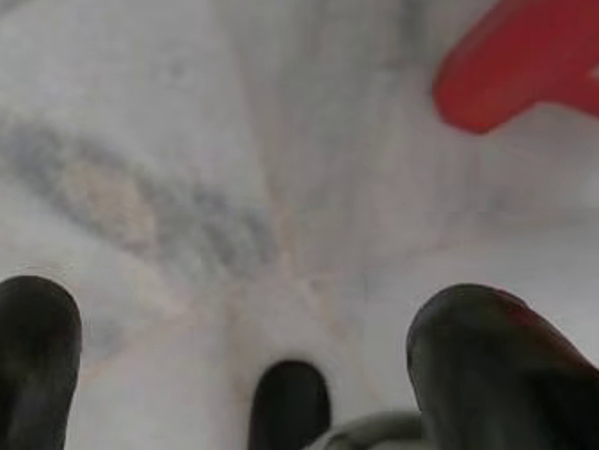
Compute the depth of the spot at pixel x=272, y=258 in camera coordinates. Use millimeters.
655 mm
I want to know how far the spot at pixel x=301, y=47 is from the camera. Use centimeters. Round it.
68 cm
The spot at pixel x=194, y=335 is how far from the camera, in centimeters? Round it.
64 cm
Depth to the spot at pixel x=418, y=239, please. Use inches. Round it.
26 in
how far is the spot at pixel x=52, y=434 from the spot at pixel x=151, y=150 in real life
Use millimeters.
592 mm
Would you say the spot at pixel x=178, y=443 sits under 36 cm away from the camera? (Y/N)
N
